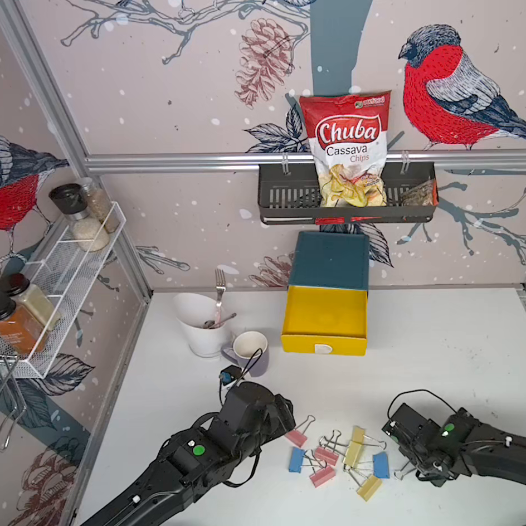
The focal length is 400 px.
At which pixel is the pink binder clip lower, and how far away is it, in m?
(317, 477), 0.862 m
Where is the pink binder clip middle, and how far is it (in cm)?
(327, 453), 90.0 cm
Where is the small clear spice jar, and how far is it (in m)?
(101, 208), 0.869 m
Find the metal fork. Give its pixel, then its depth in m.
(220, 277), 1.040 m
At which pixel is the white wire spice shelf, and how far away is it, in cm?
(71, 256), 86.5 cm
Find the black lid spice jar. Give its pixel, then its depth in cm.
(89, 233), 84.2 cm
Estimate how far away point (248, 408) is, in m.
0.570
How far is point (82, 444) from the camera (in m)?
0.958
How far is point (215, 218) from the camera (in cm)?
110.2
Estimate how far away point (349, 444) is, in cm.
89.6
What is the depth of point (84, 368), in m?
0.986
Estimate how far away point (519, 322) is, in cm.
114.9
